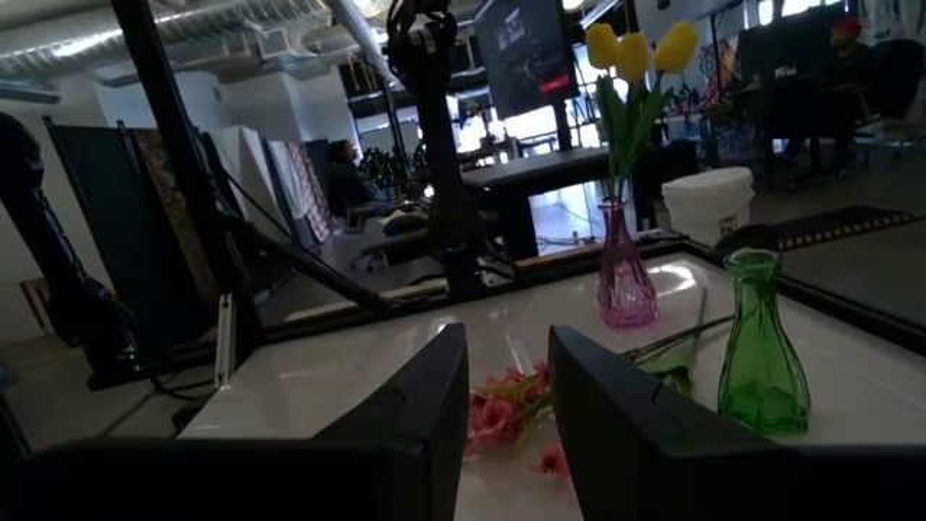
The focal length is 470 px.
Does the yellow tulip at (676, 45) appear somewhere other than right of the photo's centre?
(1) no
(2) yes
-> (1)
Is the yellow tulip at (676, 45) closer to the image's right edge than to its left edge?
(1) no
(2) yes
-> (2)
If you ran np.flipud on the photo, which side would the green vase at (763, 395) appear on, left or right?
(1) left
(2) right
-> (2)
